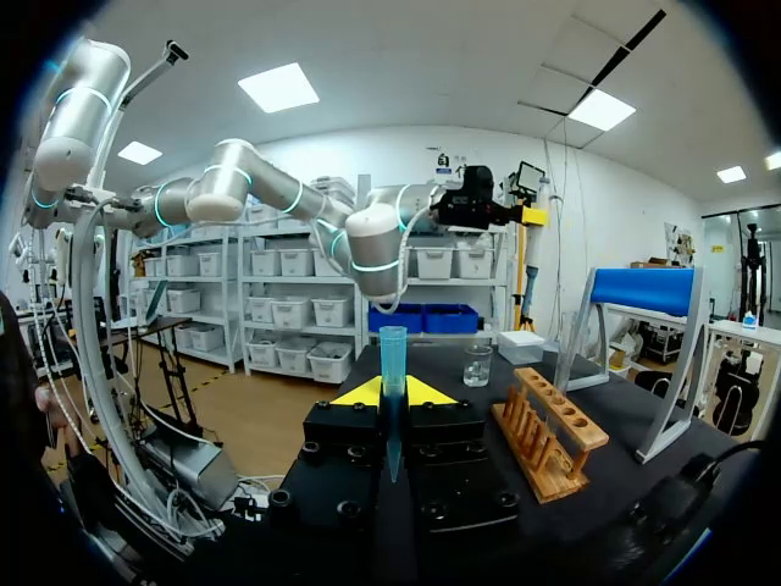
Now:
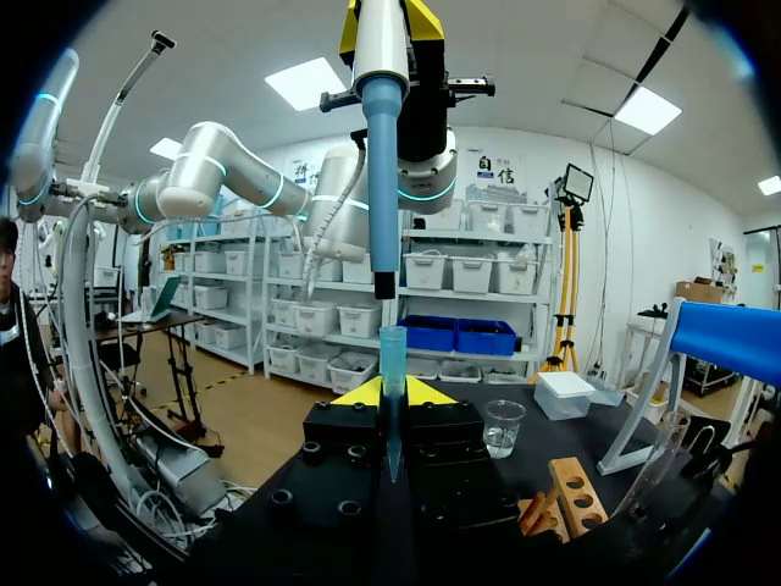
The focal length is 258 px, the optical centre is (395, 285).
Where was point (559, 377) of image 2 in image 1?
[516, 334]
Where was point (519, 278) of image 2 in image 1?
[477, 264]
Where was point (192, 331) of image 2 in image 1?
[168, 336]
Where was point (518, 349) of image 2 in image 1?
[481, 328]
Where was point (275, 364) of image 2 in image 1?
[255, 360]
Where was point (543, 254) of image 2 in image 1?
[499, 242]
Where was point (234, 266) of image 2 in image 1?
[209, 268]
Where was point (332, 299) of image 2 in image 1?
[305, 293]
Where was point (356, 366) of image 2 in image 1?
[333, 354]
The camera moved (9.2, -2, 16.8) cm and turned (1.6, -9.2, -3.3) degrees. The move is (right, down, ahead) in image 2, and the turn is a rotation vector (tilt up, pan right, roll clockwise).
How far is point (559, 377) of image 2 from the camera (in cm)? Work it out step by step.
In image 1: (516, 334)
Lens distortion: too large to triangulate
Estimated depth ≈ 47.6 cm
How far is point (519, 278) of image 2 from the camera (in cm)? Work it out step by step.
In image 1: (477, 264)
Lens distortion: too large to triangulate
Estimated depth ≈ 159.9 cm
